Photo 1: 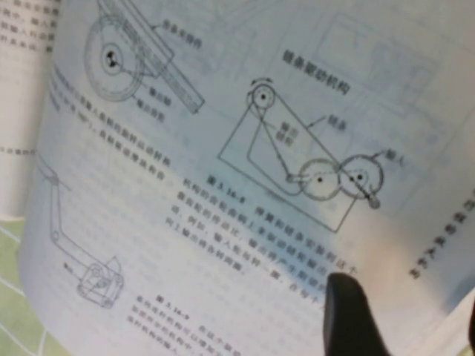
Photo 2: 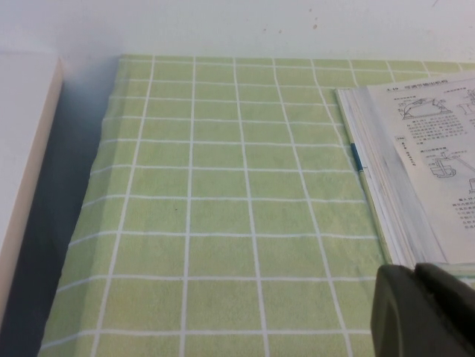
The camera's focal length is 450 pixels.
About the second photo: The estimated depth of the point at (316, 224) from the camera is 14 in.
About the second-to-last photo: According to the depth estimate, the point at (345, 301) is 4 in from the camera.
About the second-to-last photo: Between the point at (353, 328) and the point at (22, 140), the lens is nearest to the point at (353, 328).
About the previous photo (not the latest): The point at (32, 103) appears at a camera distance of 7 in.
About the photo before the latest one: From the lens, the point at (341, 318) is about 4 in away.
